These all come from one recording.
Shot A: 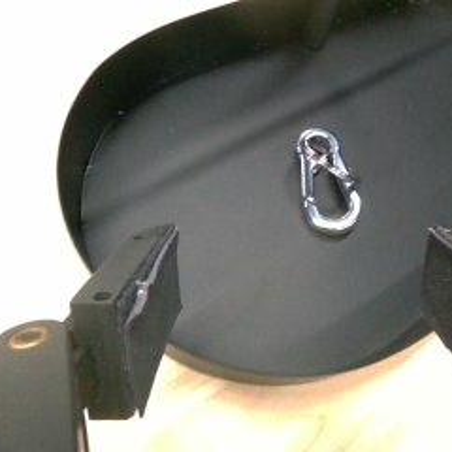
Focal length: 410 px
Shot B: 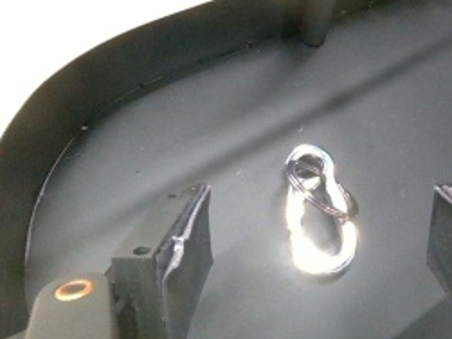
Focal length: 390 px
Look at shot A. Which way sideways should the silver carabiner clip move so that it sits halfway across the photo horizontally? left
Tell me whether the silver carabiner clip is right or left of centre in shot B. right
